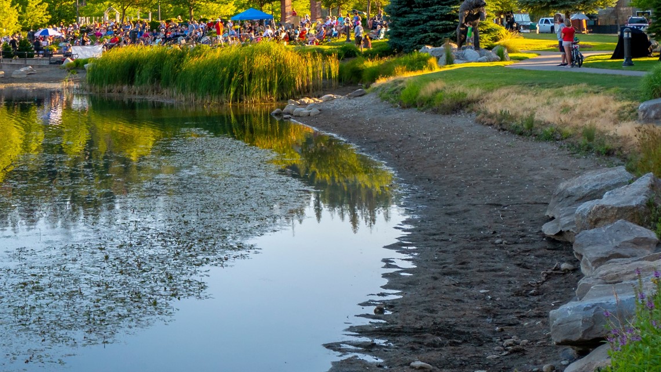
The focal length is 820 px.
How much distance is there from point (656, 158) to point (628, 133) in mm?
4158

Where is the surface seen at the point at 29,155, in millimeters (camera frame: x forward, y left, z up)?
(19234, 7102, 711)

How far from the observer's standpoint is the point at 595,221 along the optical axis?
928 centimetres

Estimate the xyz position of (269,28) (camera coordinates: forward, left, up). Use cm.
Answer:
(5325, 399, 1029)

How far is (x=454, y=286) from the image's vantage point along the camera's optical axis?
30.0 feet

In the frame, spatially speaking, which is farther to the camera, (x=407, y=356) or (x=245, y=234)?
(x=245, y=234)

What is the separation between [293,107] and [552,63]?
29.9ft

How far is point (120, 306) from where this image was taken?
861cm

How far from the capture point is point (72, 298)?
28.9ft

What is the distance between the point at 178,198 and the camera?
14102 millimetres

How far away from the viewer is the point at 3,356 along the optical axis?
738 cm

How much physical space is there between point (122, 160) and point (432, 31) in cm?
2182

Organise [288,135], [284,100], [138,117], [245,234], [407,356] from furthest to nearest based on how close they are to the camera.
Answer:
[284,100] → [138,117] → [288,135] → [245,234] → [407,356]

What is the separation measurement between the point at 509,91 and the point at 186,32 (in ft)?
126

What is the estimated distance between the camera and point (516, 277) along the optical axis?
9.38 m

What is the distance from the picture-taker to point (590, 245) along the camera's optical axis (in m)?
8.47

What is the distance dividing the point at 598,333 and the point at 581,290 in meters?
1.30

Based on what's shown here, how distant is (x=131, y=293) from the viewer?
29.5 ft

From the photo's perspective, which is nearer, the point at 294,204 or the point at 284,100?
the point at 294,204

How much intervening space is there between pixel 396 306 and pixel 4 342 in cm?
386

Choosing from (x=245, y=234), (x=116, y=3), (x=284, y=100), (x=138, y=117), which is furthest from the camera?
(x=116, y=3)

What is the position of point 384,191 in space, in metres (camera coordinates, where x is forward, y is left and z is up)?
(14.69, -0.97, -0.10)

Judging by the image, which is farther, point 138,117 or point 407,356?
point 138,117
